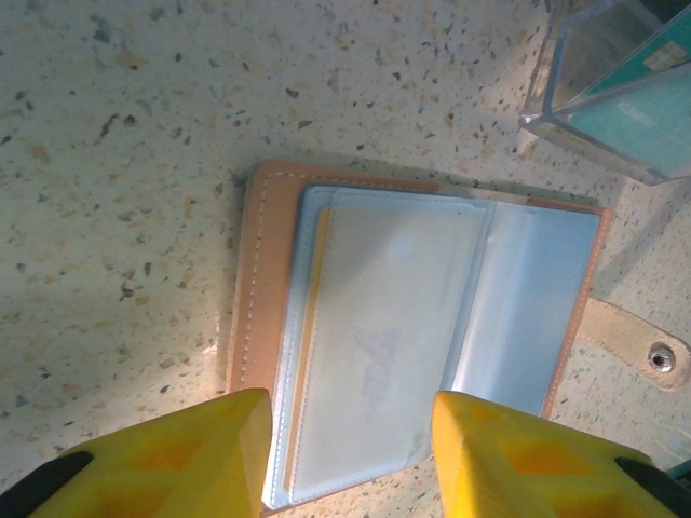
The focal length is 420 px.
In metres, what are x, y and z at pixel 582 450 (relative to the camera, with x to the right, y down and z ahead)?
(0.037, 0.030, 0.064)

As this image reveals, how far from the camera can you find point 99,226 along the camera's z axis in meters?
0.087

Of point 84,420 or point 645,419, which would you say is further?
point 645,419

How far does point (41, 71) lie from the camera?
75mm

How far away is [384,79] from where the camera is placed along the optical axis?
111 millimetres

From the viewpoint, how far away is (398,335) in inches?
4.97

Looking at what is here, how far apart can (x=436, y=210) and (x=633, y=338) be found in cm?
12.6

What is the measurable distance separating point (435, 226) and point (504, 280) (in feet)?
0.135

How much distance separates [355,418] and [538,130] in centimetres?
11.4

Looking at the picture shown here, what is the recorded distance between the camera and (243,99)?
0.309ft

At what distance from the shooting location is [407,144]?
0.396 feet

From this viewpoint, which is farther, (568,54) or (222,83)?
(568,54)

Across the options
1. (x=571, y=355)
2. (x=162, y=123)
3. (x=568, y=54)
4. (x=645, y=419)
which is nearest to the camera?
(x=162, y=123)

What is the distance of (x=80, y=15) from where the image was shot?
7.6 centimetres

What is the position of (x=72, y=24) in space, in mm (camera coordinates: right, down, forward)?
(-49, -42, 75)

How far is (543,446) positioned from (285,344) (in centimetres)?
6.7

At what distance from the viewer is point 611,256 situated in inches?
7.91

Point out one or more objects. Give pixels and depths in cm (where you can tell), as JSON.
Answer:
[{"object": "tan-orange strip", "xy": [307, 332], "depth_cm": 11.5}, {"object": "clear plastic sleeve", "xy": [389, 313]}]
